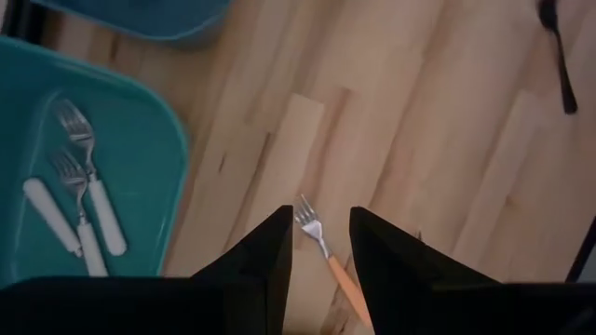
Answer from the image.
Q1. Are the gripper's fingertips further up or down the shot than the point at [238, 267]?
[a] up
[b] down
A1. a

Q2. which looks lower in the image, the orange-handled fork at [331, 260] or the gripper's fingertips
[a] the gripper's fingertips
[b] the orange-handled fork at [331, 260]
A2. b

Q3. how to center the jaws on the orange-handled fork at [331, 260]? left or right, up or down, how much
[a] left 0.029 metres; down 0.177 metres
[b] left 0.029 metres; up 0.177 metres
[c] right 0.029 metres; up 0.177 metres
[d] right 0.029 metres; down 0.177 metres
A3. d

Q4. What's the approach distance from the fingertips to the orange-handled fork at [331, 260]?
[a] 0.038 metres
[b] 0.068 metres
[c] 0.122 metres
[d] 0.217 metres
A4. d

